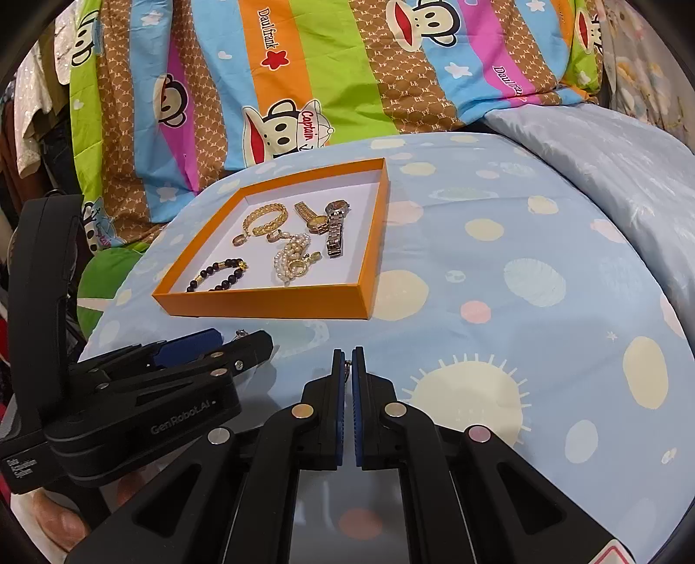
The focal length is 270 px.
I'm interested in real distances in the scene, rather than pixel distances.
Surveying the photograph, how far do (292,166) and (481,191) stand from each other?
0.330 meters

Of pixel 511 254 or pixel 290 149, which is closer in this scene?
pixel 511 254

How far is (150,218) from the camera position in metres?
0.557

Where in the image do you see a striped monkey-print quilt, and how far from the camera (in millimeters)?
[304, 64], 464 millimeters

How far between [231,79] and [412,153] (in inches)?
19.33

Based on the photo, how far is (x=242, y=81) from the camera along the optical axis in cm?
45.9

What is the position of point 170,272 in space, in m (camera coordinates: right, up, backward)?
(-0.183, 0.020, -0.232)

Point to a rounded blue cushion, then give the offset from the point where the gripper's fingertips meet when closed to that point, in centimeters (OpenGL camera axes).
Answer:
(478, 281), offset (8.8, 4.4, -4.2)

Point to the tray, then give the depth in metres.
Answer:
(269, 303), 0.178 metres

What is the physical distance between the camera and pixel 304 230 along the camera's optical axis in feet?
0.889

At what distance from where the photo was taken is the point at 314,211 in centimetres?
29.1

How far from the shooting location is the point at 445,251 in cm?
20.0

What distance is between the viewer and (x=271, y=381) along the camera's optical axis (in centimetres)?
15.7

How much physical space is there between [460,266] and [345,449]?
0.473ft

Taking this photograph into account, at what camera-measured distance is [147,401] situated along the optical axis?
0.227 feet

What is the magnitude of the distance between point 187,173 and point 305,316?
679 mm

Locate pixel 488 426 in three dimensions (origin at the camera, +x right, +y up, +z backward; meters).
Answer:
(0.069, -0.067, -0.109)

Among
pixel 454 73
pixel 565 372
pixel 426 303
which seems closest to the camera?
pixel 565 372

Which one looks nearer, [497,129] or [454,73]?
[497,129]

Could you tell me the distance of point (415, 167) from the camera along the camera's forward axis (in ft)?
1.058
